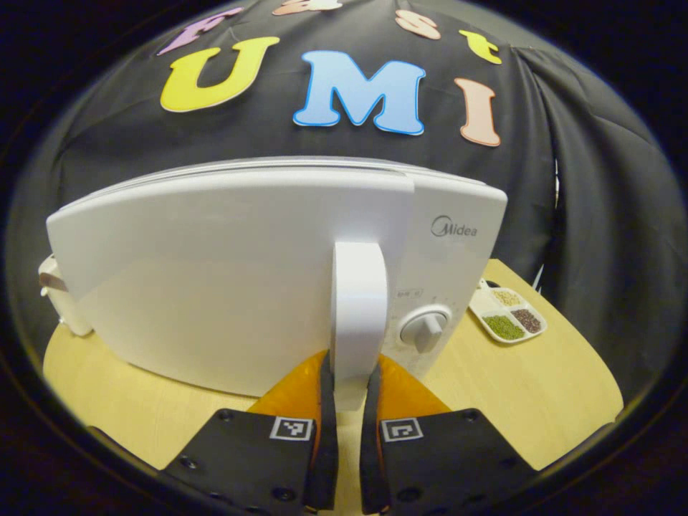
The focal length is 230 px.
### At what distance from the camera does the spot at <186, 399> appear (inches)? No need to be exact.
7 inches

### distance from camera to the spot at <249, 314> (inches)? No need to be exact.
5 inches

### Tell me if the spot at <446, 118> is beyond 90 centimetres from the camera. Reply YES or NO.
NO

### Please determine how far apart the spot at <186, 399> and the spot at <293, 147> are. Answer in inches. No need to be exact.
26 inches

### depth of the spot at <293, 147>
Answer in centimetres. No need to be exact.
56 centimetres

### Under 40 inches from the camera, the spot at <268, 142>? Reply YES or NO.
YES

